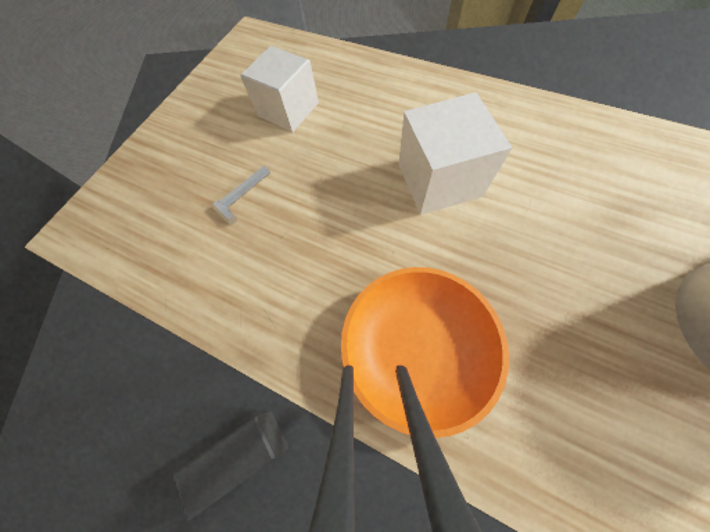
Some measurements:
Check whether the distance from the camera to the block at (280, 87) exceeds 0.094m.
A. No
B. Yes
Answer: B. Yes
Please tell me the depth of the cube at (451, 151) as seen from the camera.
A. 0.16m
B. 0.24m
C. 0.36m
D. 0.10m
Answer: A. 0.16m
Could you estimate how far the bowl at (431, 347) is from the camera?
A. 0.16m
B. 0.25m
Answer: A. 0.16m
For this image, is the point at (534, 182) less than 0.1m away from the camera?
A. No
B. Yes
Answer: A. No
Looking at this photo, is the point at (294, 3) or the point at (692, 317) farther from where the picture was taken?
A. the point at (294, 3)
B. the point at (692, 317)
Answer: A. the point at (294, 3)
